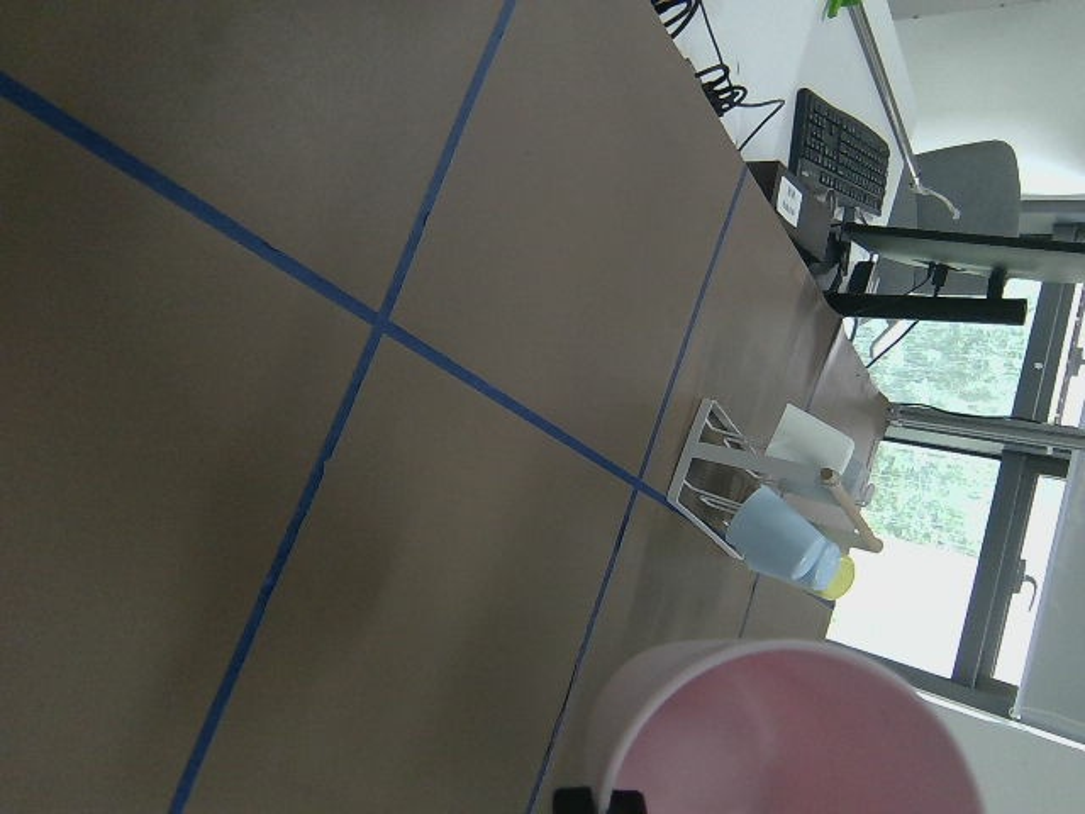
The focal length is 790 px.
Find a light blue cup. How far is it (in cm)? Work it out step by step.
Location: (782, 546)
Endpoints: (757, 571), (804, 520)
Size in the image = sqrt((804 - 757)^2 + (571 - 520)^2) = 69 px
Actual size: about 7.7 cm
Distance = focal length * actual size / size in the image = 790 * 7.7 / 69 = 88.2 cm
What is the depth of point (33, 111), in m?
0.367
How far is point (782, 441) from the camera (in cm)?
86.4
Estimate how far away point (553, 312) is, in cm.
68.9
